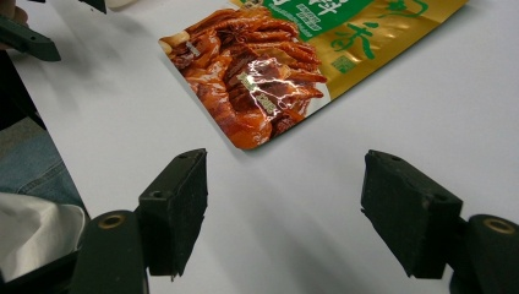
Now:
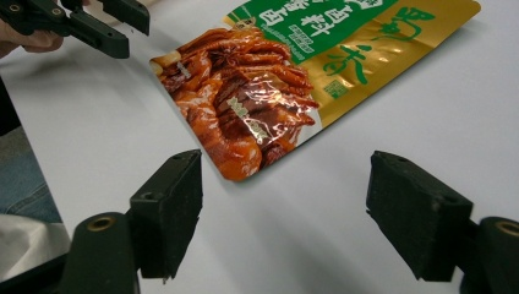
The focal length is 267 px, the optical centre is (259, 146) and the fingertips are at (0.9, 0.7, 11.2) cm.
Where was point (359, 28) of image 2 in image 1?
[366, 7]
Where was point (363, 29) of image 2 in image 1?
[370, 7]
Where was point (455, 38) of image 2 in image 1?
[461, 15]
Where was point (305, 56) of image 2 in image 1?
[313, 34]
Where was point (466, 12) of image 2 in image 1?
out of view
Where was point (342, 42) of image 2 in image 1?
[349, 20]
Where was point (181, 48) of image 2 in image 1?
[190, 28]
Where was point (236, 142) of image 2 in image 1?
[247, 114]
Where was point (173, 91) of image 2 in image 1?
[183, 68]
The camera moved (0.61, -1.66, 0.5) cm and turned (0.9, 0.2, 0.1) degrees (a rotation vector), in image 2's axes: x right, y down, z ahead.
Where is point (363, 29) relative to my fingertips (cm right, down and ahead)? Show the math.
Match in image 1: (370, 7)
Lens distortion: small
Without the rotation = (370, 7) rotated by (-0.9, -0.2, -0.1) degrees = (368, 12)
Disparity in y = 12 - 29 = -17 px
Pixels from centre = 12 - 146 = -134 px
Depth = (focal length · move down - pixels from centre · move ahead) / disparity = (267 · (-1.66) - (-134) · 0.5) / (-17) = (-443.22 - (-67)) / (-17) = -376.22 / (-17) = 22.1 cm
Right of the camera = (x - centre x) · depth / focal length = (363 - 259) · 22.1 / 267 = 8.6 cm
Down from the camera = (y - centre y) · depth / focal length = (29 - 146) · 22.1 / 267 = -9.7 cm
From the fingertips = (right, down, depth) - fingertips = (8.6, -9.7, 22.1) - (0.9, 0.7, 11.2) = (7.7, -10.4, 10.9) cm
Would closing now pinch that exact spot? no
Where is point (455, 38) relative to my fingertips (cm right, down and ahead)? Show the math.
Match in image 1: (461, 15)
Lens distortion: small
Without the rotation = (461, 15) rotated by (-0.9, -0.2, -0.1) degrees = (458, 20)
Disparity in y = 20 - 38 = -18 px
Pixels from centre = 20 - 146 = -126 px
Depth = (focal length · move down - pixels from centre · move ahead) / disparity = (267 · (-1.66) - (-126) · 0.5) / (-18) = (-443.22 - (-63)) / (-18) = -380.22 / (-18) = 21.1 cm
Right of the camera ≈ 15.7 cm
Down from the camera ≈ -8.6 cm
From the fingertips = (right, down, depth) - fingertips = (15.7, -8.6, 21.1) - (0.9, 0.7, 11.2) = (14.8, -9.3, 9.9) cm
Would closing now pinch that exact spot? no
